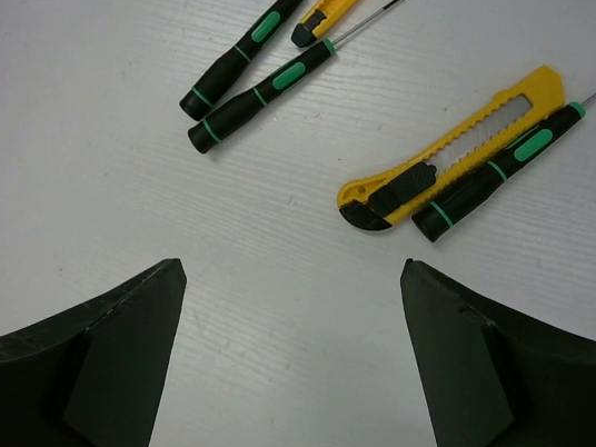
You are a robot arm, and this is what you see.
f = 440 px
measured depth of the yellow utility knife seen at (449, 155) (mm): 230
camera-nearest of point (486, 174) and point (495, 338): point (495, 338)
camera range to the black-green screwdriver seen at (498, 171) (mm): 215
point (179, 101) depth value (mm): 270
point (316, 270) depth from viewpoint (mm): 250
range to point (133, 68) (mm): 279
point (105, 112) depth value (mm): 284
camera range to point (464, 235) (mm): 231
